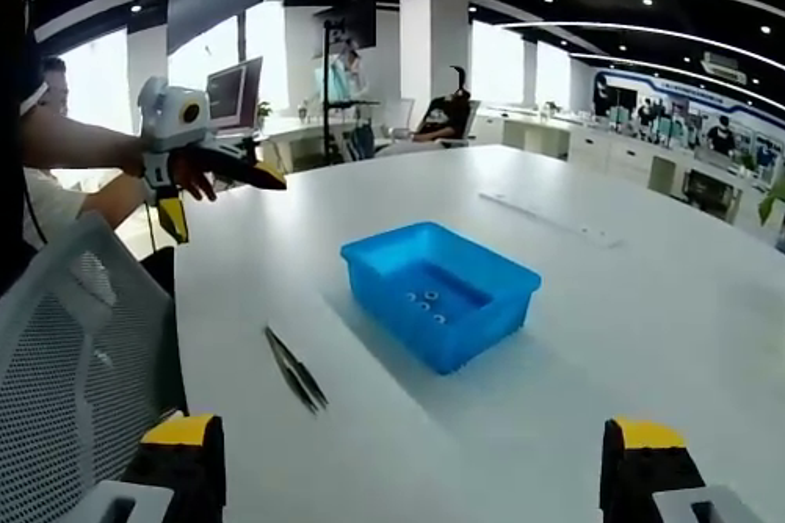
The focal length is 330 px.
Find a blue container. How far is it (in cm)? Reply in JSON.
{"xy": [450, 298], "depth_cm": 34.2}
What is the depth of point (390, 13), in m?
3.62
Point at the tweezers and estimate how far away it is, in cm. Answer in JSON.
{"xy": [296, 375], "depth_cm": 25.1}
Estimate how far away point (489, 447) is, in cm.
19.7
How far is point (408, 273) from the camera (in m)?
0.38
